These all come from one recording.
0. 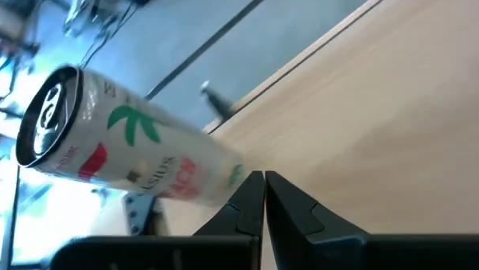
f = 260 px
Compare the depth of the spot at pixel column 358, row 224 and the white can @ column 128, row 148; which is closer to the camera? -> The white can @ column 128, row 148
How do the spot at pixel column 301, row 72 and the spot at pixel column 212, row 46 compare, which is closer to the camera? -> The spot at pixel column 301, row 72
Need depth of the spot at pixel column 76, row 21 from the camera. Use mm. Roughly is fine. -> ~2811 mm
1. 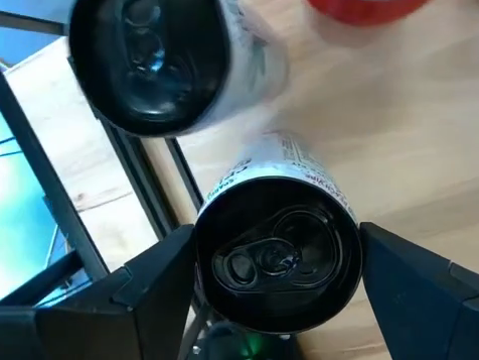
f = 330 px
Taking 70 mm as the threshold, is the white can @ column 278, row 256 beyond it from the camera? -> Yes
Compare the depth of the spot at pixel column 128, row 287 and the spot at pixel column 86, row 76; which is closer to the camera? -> The spot at pixel column 128, row 287
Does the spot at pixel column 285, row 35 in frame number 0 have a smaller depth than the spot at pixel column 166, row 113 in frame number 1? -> No
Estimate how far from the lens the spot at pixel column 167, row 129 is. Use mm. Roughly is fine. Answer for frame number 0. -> ~147 mm
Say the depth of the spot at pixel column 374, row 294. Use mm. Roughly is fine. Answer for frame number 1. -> ~90 mm
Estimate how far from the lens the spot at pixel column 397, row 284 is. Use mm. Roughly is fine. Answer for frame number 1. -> ~79 mm
